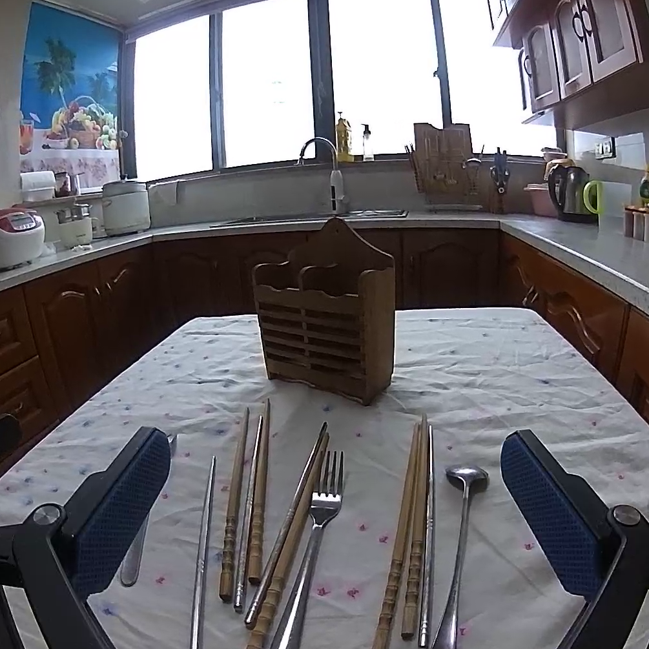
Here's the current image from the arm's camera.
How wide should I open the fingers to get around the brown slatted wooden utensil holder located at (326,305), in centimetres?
I'd put it at 14.6 centimetres.
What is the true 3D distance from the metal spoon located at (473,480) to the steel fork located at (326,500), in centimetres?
Approximately 10.3 centimetres.
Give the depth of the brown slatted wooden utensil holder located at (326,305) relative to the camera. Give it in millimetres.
That's 368 millimetres.
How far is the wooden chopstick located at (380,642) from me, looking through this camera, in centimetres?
Around 14.1 centimetres.
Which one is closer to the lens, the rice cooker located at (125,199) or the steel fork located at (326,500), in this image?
I'd say the steel fork.
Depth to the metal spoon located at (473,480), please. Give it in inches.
It's 9.8 inches away.
